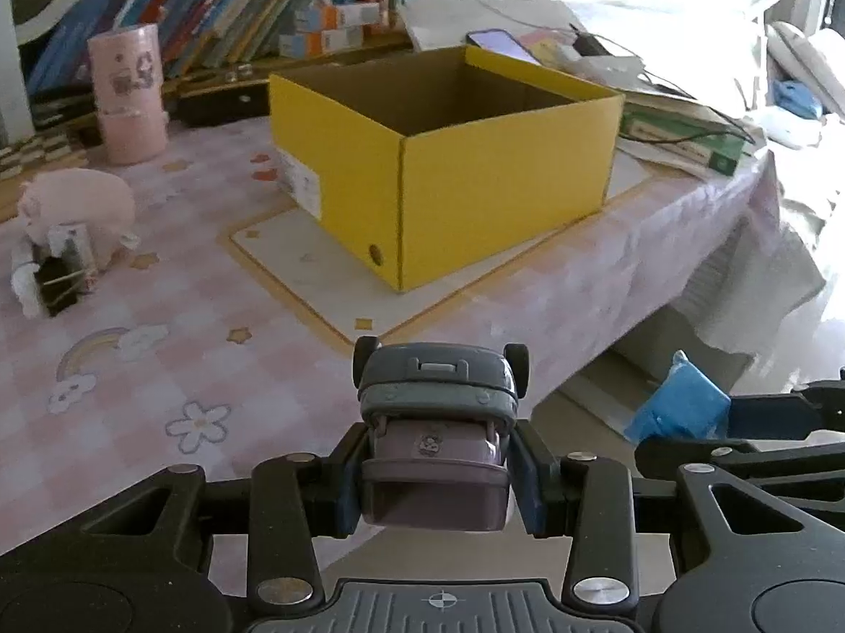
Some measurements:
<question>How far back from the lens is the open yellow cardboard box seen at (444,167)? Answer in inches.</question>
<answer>13.6 inches</answer>
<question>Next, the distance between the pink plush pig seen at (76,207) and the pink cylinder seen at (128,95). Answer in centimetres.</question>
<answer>24.1 centimetres</answer>
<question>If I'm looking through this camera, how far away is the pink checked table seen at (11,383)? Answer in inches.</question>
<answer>11.2 inches</answer>
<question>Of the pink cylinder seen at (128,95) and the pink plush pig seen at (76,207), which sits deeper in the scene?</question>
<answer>the pink cylinder</answer>
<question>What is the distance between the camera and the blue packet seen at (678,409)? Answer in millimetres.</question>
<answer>194 millimetres</answer>
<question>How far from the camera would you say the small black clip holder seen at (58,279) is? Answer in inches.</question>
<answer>13.2 inches</answer>
